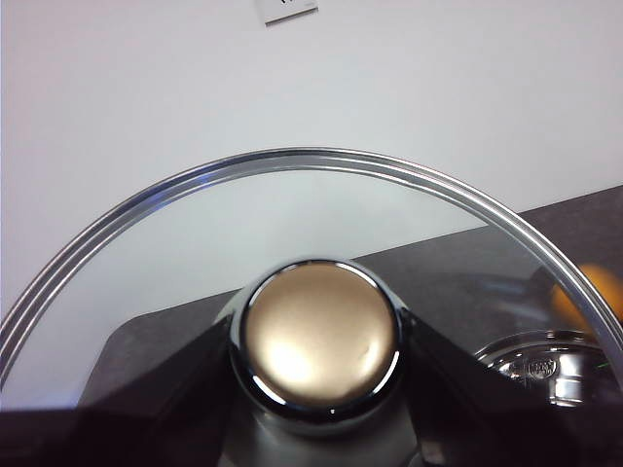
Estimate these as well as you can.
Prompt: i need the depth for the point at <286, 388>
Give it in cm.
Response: roughly 10.1 cm

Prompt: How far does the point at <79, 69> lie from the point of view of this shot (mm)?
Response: roughly 728 mm

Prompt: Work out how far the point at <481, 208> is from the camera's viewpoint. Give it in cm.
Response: roughly 18.3 cm

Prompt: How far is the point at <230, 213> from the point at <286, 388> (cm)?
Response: roughly 72.9 cm

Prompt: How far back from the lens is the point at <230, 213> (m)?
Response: roughly 0.810 m

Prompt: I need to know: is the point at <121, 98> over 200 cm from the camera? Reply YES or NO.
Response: NO

